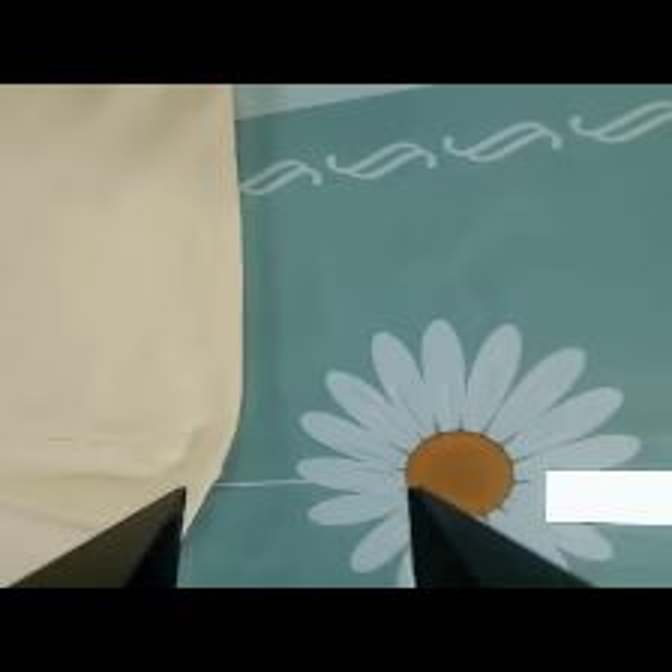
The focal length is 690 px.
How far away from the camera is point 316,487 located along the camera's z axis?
271mm

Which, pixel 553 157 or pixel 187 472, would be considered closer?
pixel 553 157

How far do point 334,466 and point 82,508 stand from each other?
4.55 inches

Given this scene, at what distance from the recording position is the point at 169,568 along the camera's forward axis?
17.7 cm

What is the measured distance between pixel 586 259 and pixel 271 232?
3.98 inches

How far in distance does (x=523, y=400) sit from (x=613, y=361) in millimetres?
31

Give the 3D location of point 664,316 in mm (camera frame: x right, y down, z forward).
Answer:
(118, -18, 218)

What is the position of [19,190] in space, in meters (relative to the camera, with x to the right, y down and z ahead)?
(-0.096, -0.065, 0.244)

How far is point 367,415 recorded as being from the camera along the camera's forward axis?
0.829ft

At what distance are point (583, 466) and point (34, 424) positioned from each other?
216mm

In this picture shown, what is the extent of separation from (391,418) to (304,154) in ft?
0.320

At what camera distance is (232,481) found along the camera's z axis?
279 mm

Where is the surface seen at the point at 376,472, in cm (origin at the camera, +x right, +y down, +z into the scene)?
(3.2, 3.7, 26.2)

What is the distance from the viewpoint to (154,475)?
28.4 cm

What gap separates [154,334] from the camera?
0.842 feet

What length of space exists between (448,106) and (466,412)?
0.102 m

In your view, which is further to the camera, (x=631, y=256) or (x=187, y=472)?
(x=187, y=472)

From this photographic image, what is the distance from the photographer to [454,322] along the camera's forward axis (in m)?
0.232

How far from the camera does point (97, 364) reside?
0.268m

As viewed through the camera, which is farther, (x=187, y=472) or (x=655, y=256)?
(x=187, y=472)

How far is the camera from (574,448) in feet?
0.794
